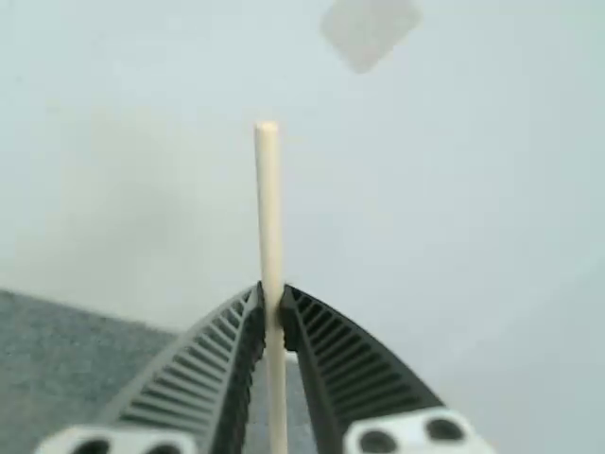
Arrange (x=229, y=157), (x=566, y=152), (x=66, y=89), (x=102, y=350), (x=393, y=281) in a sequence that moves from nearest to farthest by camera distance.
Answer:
1. (x=66, y=89)
2. (x=229, y=157)
3. (x=102, y=350)
4. (x=566, y=152)
5. (x=393, y=281)

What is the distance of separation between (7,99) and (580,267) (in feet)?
2.220

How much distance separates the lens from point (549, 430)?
0.676 meters

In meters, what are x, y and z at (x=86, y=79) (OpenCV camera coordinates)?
(-0.144, -0.099, 0.287)

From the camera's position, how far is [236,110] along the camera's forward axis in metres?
0.326

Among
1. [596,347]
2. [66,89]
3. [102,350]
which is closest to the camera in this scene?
[66,89]

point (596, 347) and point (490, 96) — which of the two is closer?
point (490, 96)

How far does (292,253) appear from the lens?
44.8 centimetres

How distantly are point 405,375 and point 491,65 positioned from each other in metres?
0.341

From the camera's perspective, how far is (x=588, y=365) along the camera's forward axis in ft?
2.062

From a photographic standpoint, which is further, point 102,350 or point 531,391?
point 531,391

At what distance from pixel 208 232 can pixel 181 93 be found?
0.450 ft

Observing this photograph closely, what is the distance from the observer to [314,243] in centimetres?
44.7

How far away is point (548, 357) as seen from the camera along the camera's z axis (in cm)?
63.8

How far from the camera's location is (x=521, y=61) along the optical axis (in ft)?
1.179

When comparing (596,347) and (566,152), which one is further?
(596,347)

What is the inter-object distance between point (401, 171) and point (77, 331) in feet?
1.120

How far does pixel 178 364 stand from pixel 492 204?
17.71 inches

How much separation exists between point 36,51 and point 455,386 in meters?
0.694

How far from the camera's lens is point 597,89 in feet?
1.316

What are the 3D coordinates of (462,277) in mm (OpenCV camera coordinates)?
(210, 64, 556)

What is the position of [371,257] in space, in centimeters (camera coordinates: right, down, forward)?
(7.9, 3.4, 48.4)

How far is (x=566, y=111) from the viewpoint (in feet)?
1.337
